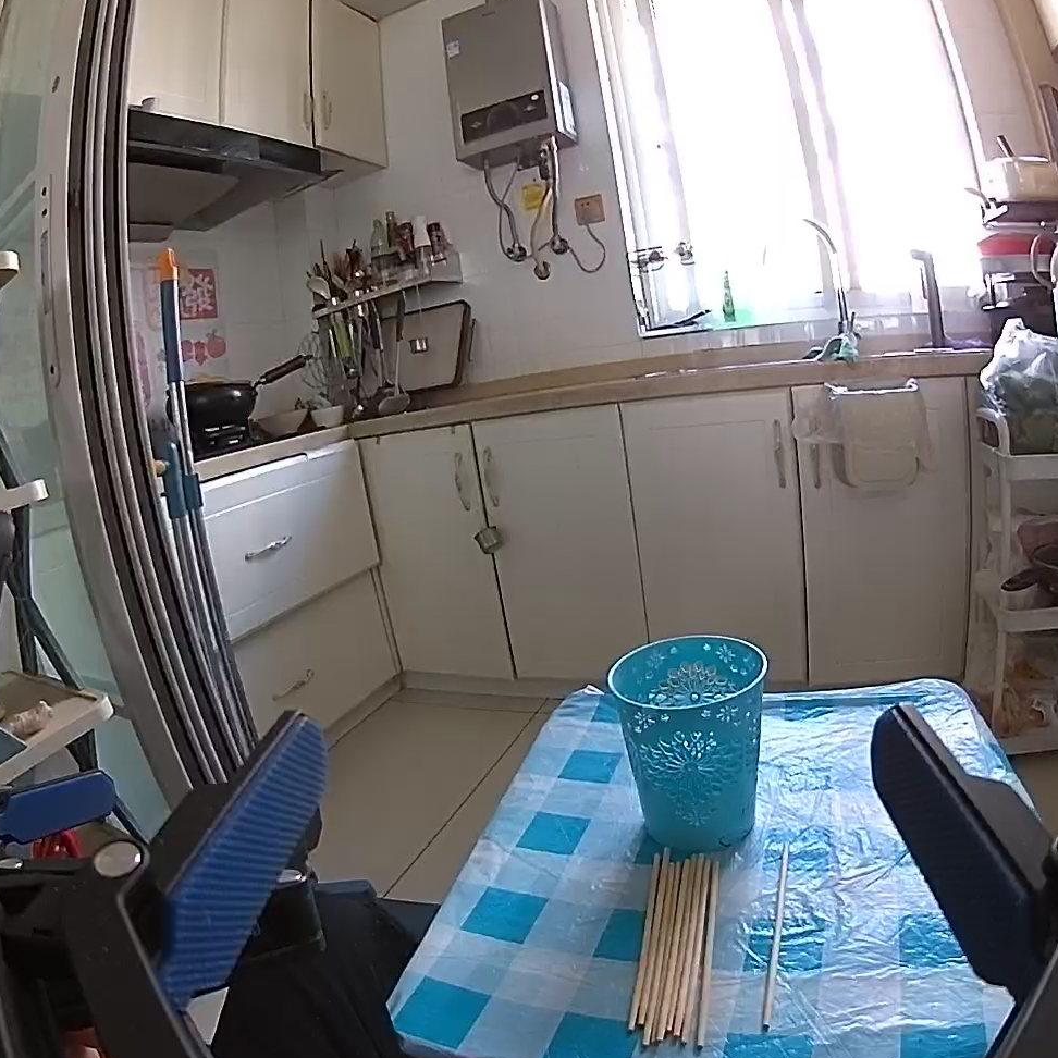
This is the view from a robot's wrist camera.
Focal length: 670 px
Exceeds 16 cm in width: the turquoise perforated cup? Answer: Nope
Estimate depth: the chopstick at pixel (783, 845). Answer: 51.4 cm
Please estimate how far the chopstick at pixel (783, 845) lies from the turquoise perforated cup at pixel (716, 712). Answer: 15.6 cm
